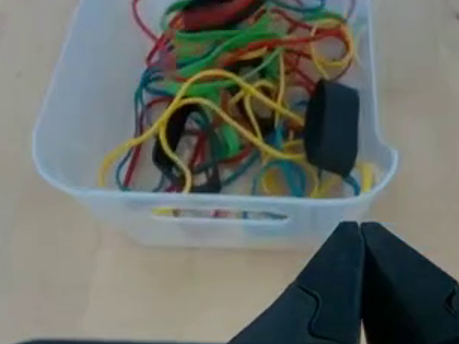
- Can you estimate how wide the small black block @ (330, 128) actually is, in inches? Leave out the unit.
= 1.1
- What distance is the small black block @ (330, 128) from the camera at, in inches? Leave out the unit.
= 9.5
